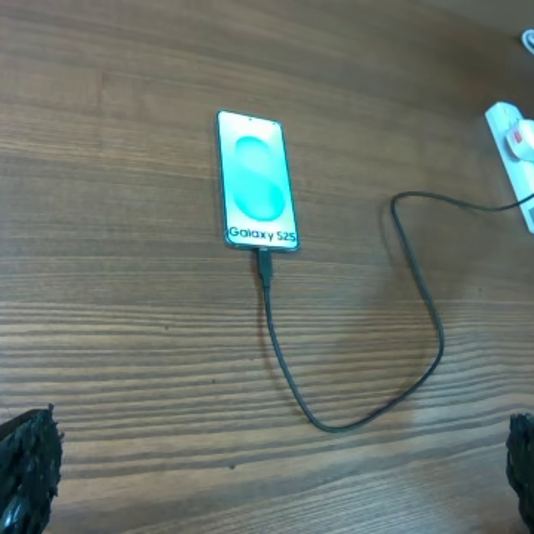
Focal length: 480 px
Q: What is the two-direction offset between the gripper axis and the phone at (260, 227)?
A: It's 1.1 inches left and 3.3 inches down.
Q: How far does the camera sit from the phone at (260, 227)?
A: Its depth is about 16.9 inches.
